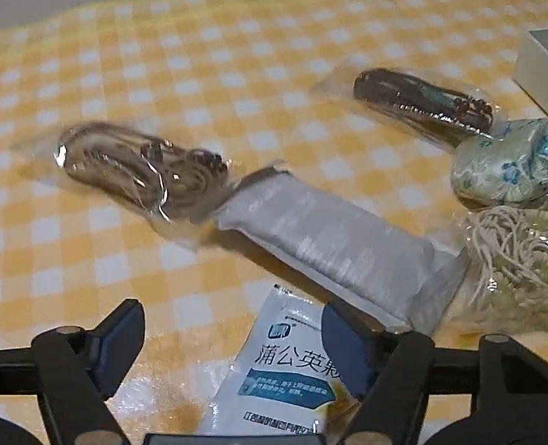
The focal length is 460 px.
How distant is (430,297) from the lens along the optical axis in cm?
23.1

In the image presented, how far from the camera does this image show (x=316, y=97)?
0.356m

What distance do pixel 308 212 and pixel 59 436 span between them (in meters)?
0.205

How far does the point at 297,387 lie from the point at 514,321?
0.133 meters

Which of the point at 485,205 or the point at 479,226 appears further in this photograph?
the point at 485,205

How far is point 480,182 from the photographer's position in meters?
0.273

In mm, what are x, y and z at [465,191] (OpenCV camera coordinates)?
(126, -19, 281)

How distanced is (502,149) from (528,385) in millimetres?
229

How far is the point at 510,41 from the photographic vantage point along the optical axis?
0.408 meters

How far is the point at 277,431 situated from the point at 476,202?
0.668 feet

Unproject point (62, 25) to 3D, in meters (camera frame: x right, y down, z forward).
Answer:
(-0.220, -0.208, 0.413)

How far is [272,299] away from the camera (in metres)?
0.236

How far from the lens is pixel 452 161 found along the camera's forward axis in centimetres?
29.5

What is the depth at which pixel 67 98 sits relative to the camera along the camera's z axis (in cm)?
34.4

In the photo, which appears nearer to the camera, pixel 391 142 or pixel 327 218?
pixel 327 218

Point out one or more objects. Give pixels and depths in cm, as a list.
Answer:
- small green floral pouch (507,167): 26.2 cm
- long grey foil pack (333,246): 23.9 cm
- yellow checked blanket (125,51): 38.7 cm

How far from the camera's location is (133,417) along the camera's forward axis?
195mm

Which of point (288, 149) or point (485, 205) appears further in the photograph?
point (288, 149)
